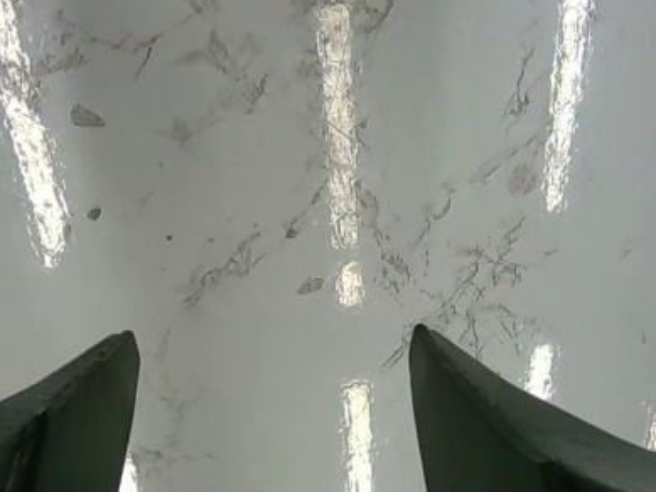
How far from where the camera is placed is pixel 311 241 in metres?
0.252

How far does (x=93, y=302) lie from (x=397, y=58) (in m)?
0.140

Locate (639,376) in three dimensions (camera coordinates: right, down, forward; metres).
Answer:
(0.152, 0.064, 0.332)

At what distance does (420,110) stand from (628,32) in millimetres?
84

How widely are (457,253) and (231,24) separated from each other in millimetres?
127

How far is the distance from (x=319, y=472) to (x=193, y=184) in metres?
0.151

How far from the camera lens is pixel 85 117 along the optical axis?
0.694ft

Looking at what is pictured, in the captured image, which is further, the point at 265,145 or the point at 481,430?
the point at 265,145

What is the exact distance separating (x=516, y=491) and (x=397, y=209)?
0.586 feet

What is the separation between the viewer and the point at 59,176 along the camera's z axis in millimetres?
216

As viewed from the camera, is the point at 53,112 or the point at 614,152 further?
the point at 614,152

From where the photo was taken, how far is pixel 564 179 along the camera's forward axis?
0.895ft

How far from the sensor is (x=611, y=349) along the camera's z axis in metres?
0.319

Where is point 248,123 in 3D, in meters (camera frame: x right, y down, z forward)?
(-0.028, -0.042, 0.228)

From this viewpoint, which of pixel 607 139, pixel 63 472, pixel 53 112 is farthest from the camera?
pixel 607 139

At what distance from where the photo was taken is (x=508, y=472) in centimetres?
8.8

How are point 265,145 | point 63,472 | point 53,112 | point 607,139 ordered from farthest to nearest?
point 607,139
point 265,145
point 53,112
point 63,472

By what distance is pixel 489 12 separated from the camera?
23.6 cm

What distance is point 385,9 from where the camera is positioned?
22.6 centimetres

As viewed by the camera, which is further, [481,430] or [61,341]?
[61,341]

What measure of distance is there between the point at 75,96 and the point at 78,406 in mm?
136

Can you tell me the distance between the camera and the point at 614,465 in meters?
0.078

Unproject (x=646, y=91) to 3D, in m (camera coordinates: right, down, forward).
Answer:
(0.123, -0.060, 0.267)
